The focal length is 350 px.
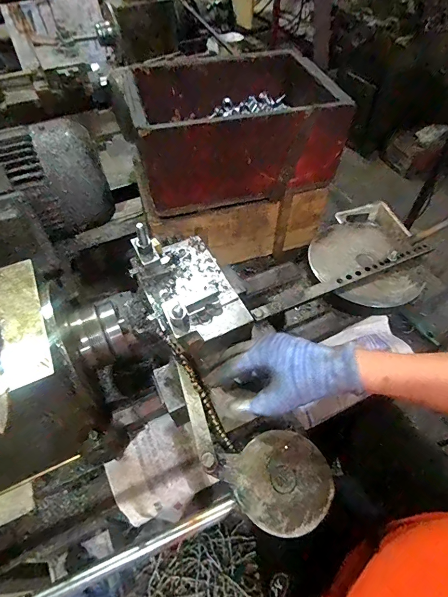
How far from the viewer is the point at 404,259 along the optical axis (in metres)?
0.57

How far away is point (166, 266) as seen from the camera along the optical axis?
506 millimetres

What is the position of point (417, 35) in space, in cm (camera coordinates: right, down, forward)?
(92.2, -125.0, 166.7)

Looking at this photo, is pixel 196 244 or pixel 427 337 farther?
pixel 427 337

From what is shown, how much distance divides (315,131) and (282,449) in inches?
18.98

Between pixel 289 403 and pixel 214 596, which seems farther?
pixel 214 596

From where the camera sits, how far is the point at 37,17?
2.05 m

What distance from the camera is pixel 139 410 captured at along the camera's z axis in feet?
1.52

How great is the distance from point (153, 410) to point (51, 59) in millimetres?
1053

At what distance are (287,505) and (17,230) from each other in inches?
20.15

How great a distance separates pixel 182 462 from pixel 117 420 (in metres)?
0.14

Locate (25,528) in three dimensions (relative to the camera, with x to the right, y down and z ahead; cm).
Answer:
(-28.4, 32.9, 50.0)

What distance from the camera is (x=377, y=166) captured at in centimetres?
231.2

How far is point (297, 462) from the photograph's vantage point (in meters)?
0.38

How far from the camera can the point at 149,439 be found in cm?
53.1

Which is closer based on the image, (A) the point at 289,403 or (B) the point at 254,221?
(A) the point at 289,403

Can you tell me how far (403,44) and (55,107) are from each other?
1746mm

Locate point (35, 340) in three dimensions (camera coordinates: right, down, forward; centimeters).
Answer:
(-17.7, 4.0, 32.9)

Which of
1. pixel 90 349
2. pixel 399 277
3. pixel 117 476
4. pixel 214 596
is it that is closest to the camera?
pixel 90 349

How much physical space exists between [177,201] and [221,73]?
0.932 ft

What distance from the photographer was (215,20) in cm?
117.5

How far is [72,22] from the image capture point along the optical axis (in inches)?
85.03

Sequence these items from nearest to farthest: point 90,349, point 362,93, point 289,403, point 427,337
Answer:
point 289,403, point 90,349, point 427,337, point 362,93
